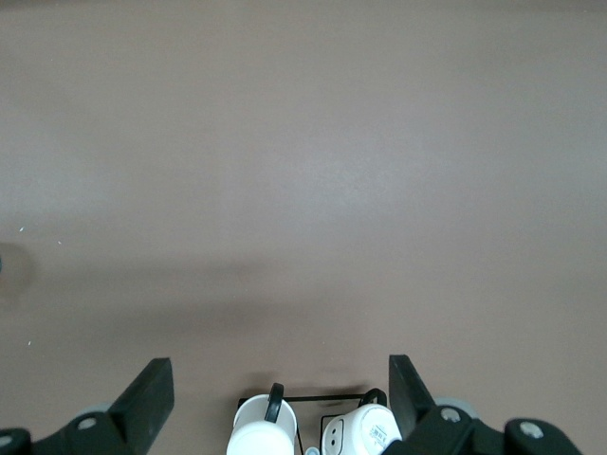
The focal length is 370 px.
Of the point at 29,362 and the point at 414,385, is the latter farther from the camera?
no
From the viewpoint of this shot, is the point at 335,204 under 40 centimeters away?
no
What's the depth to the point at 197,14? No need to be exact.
approx. 58 centimeters
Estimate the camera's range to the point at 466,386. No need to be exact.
approx. 63 centimeters
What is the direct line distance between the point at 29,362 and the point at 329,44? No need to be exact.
approx. 72 centimeters
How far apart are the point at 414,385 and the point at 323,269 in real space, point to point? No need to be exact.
approx. 49 centimeters
